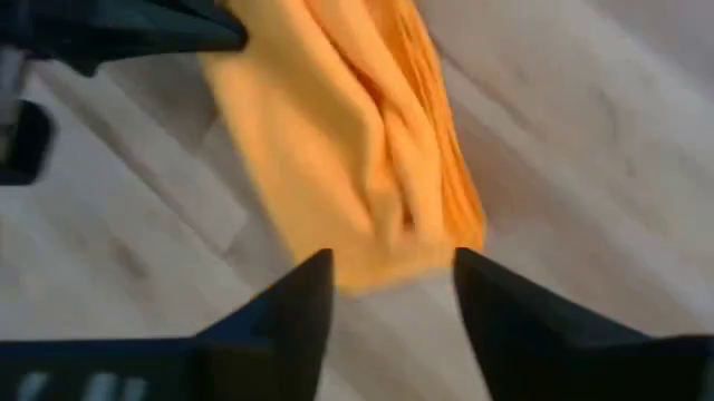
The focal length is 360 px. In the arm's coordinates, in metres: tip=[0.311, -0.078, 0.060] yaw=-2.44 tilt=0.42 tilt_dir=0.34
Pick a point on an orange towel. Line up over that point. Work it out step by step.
Orange towel: at (330, 95)
Going straight down, the gripper lands at: (432, 223)
Gap right in the picture: about -0.048 m
Gap up in the picture: about 0.053 m
Picture right, in the arm's axes = (cos(yaw), sin(yaw)) = (cos(-2.44), sin(-2.44)) = (-0.764, -0.645)
Picture up, in the arm's axes = (-sin(yaw), cos(yaw)) = (0.645, -0.764)
Move = gap right * picture right + gap up * picture up = -0.048 * (-0.764, -0.645) + 0.053 * (0.645, -0.764) = (0.071, -0.010) m
New position = tip + move = (0.311, -0.078) + (0.071, -0.010) = (0.382, -0.088) m
Length of the move = sqrt(0.071^2 + (-0.010)^2) = 0.072 m
Already lined up (within 0.02 m)? 0.072 >= 0.02, so no
